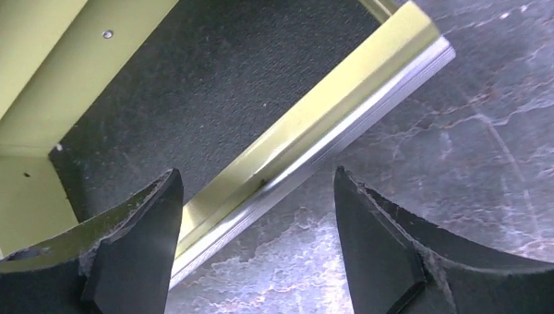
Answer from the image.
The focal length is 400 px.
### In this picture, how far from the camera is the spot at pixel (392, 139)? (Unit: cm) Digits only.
19

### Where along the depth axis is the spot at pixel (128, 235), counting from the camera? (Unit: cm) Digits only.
9

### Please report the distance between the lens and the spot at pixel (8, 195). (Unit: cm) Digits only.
24

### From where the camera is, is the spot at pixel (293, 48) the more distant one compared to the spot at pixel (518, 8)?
Yes

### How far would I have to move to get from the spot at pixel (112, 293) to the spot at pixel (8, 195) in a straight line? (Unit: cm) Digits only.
21

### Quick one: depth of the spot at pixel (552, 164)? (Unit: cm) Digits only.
16

